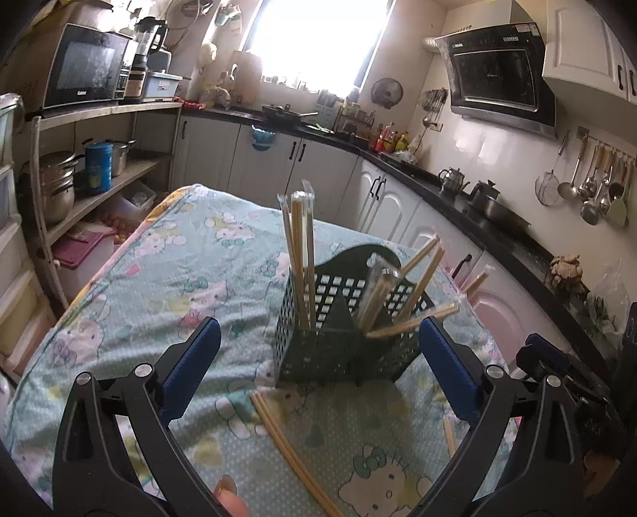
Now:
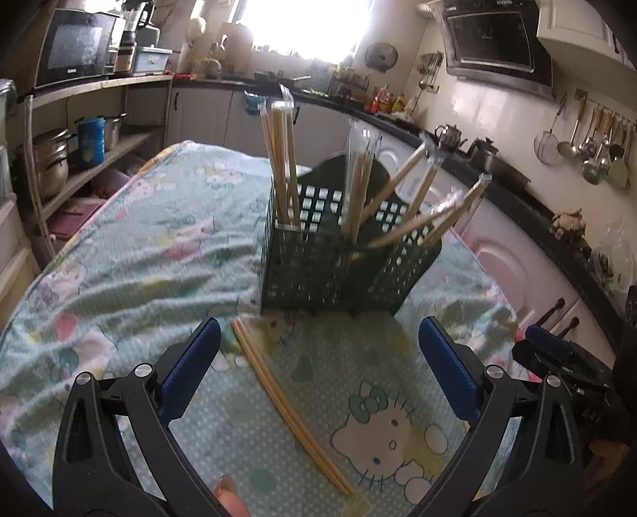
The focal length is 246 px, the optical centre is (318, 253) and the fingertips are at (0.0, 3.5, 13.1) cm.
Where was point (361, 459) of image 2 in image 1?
[362, 506]
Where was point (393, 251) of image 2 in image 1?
[399, 337]
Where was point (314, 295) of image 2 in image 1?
[324, 369]
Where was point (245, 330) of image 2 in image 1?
[263, 402]
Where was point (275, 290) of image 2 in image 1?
[289, 369]
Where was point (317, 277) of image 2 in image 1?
[329, 359]
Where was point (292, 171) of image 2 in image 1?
[310, 261]
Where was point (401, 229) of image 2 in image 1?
[409, 321]
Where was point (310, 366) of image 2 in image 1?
[321, 433]
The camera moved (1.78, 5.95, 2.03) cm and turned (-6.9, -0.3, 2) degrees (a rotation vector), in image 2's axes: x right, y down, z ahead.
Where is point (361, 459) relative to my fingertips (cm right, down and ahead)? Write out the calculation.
In image 1: (362, 506)
Lens distortion: too large to triangulate
Estimated depth ~ 14.9 cm
Right of the camera ~ 3.6 cm
Down from the camera ~ 17.1 cm
From the fingertips = (right, down, depth) - fingertips = (3.6, 17.1, 14.9) - (0.0, 3.5, 13.1) = (3.6, 13.6, 1.8) cm
If I closed now, would that point be between the fingertips? no
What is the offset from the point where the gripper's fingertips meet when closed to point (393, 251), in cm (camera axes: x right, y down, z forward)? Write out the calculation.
In image 1: (399, 337)
Lens distortion: too large to triangulate
Estimated depth ~ 22.9 cm
Right of the camera ~ 7.2 cm
Down from the camera ~ -0.2 cm
From the fingertips = (right, down, depth) - fingertips = (7.2, -0.2, 22.9) - (0.0, 3.5, 13.1) = (7.2, -3.7, 9.8) cm
If I closed now, would that point be between the fingertips? no
